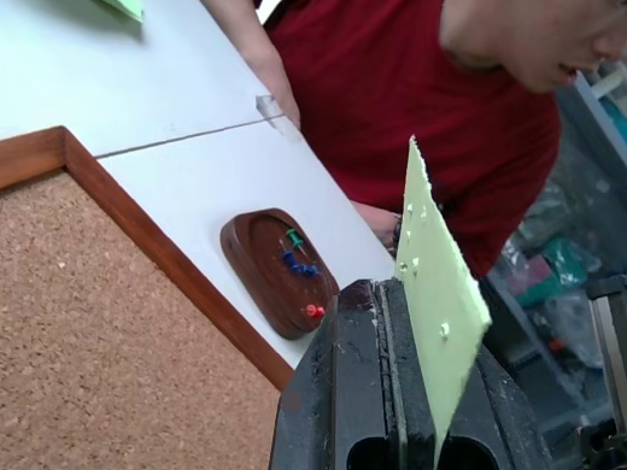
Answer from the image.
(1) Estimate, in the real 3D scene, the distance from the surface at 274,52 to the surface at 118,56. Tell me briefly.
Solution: About 301 mm.
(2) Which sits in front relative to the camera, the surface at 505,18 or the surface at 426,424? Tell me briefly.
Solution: That's the surface at 426,424.
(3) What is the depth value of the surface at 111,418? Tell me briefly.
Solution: 165 mm from the camera.
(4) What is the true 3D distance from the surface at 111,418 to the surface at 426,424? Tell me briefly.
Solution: My estimate is 141 mm.
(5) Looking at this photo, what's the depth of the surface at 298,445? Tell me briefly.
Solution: Looks like 59 mm.
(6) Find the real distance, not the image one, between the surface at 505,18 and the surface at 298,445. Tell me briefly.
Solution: About 603 mm.
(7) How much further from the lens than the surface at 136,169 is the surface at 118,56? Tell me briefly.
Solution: My estimate is 56 mm.
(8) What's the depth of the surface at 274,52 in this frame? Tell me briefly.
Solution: Depth: 605 mm.
